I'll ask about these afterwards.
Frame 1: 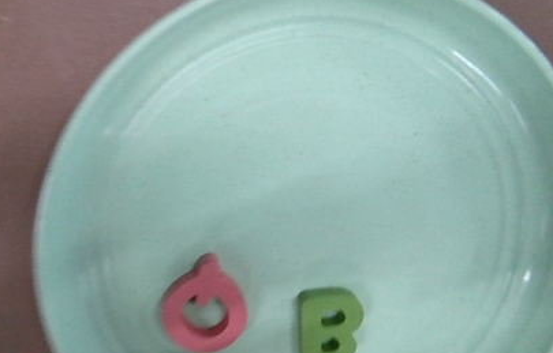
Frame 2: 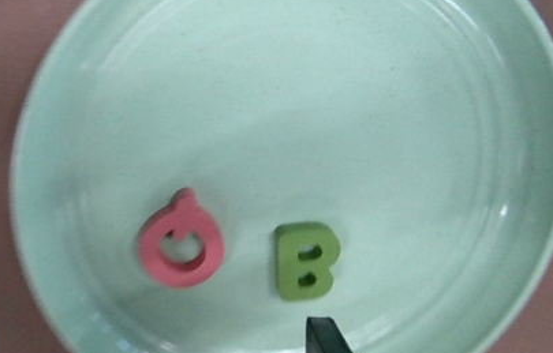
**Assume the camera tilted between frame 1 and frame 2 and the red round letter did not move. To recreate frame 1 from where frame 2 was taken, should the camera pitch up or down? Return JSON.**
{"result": "up"}

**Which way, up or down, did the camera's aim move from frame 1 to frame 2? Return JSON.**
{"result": "down"}

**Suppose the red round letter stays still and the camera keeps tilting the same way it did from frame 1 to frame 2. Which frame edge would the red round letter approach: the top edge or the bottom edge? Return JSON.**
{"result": "the top edge"}

